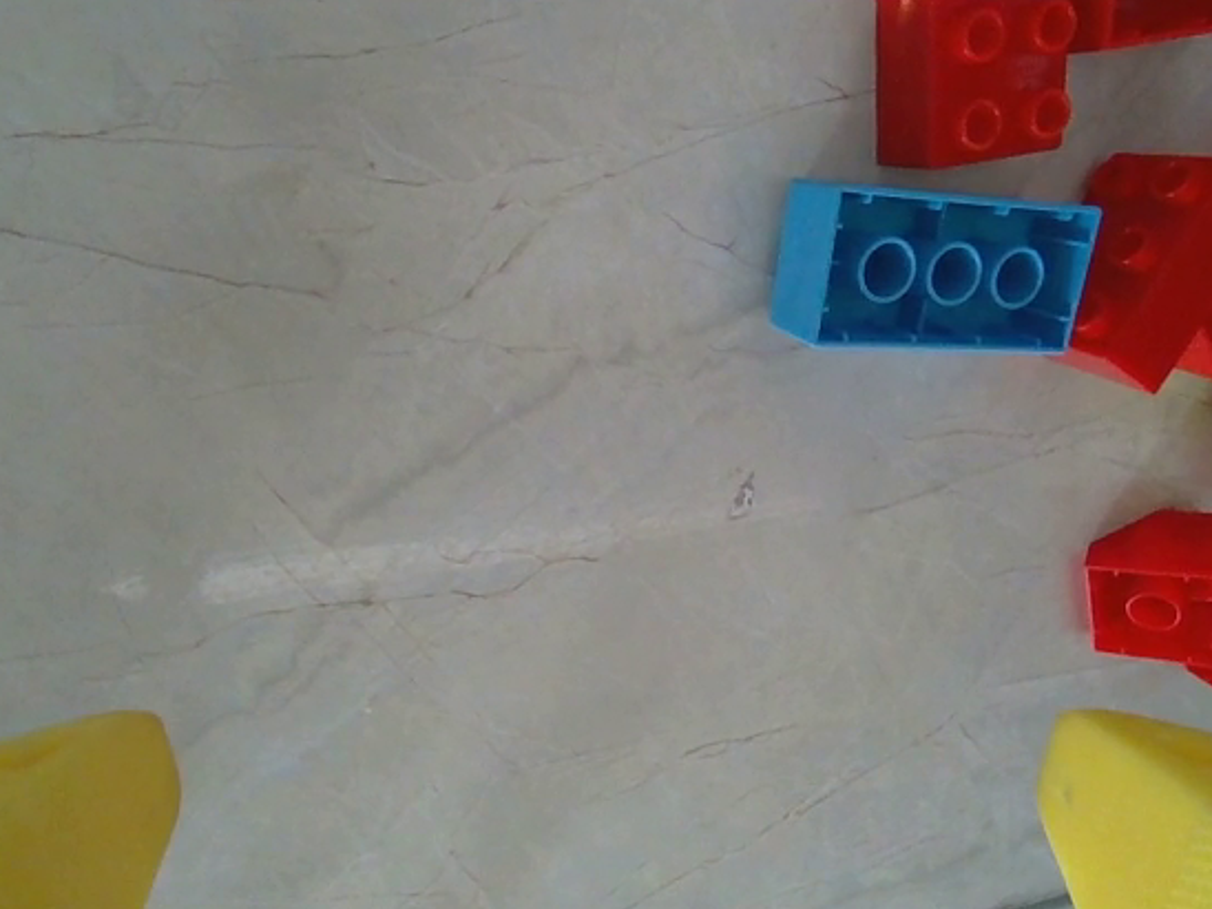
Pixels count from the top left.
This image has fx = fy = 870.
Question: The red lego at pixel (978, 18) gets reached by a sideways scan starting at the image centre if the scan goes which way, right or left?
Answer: right

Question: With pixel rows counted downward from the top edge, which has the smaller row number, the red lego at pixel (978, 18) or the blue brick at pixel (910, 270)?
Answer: the red lego

